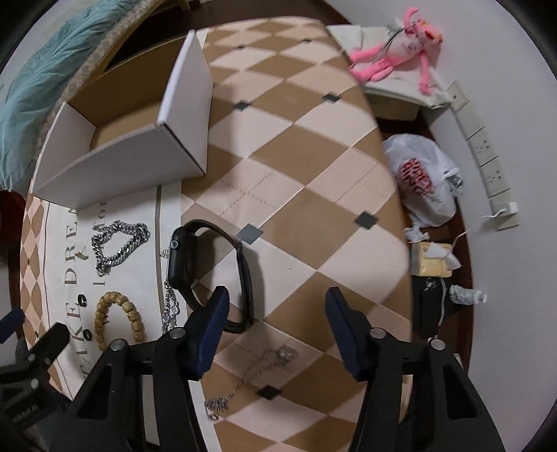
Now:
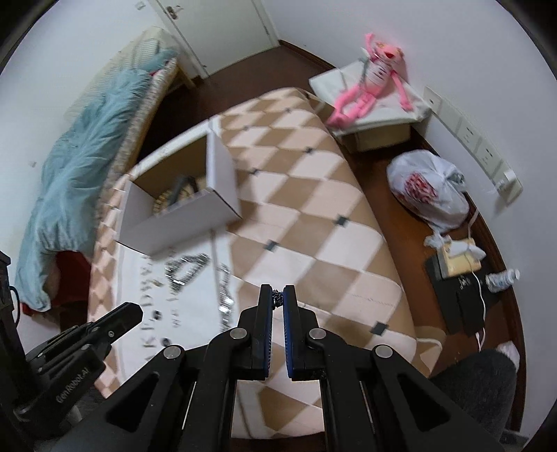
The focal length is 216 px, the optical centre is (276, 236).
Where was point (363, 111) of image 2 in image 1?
[377, 76]
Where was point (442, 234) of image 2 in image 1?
[421, 229]
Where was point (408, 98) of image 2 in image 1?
[428, 82]
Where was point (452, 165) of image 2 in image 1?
[455, 168]
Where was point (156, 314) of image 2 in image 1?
[81, 299]
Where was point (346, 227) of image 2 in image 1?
[369, 231]
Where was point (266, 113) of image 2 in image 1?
[274, 36]
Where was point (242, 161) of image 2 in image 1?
[227, 87]
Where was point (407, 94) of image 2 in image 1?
[429, 78]
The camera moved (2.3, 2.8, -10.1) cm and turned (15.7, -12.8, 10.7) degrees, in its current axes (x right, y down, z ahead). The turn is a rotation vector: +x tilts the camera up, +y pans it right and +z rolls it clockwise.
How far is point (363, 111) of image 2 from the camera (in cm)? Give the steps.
Match in image 1: (377, 76)
Lens distortion: too large to triangulate
Estimated depth ≈ 60.3 cm
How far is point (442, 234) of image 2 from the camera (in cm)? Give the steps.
Match in image 1: (421, 229)
Lens distortion: too large to triangulate
Estimated depth ≈ 54.7 cm
